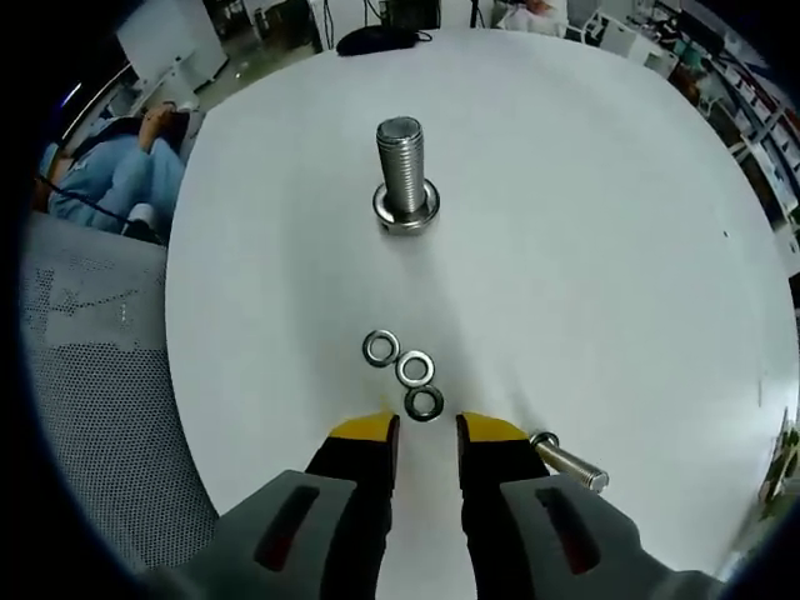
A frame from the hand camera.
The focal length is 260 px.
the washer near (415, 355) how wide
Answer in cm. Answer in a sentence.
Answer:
To fit around the washer near (415, 355), the fingers should spread 1.8 centimetres.
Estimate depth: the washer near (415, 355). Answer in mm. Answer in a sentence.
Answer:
The washer near (415, 355) appears at a camera distance of 130 millimetres.
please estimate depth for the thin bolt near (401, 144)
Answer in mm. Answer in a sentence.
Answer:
The camera is separated from the thin bolt near (401, 144) by 91 millimetres.
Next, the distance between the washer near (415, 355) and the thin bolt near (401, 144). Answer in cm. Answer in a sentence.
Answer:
As the crow flies, the washer near (415, 355) to the thin bolt near (401, 144) is 9.8 centimetres.
